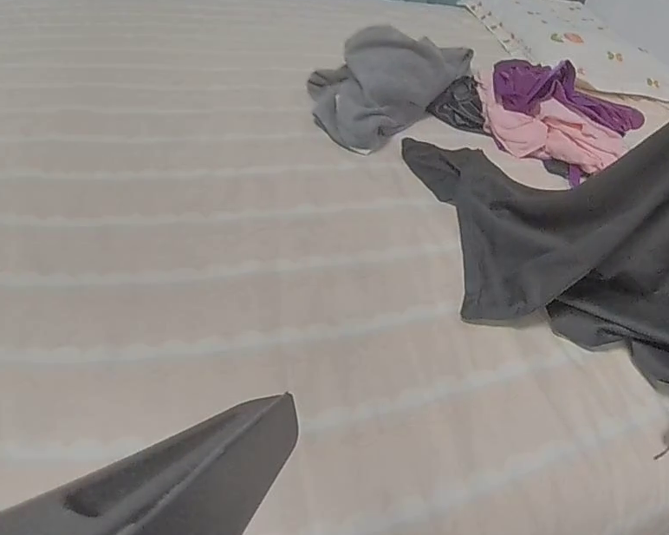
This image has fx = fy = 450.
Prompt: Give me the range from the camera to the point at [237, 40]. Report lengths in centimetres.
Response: Approx. 84.2 centimetres

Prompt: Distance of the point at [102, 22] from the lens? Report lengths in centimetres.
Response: Approx. 87.0 centimetres

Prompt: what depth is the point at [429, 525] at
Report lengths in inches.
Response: Approx. 10.8 inches

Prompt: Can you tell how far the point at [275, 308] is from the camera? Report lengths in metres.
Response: Approx. 0.395 metres

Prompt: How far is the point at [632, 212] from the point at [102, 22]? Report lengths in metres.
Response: Approx. 1.042 metres

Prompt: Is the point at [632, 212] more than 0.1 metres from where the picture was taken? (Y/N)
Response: Y

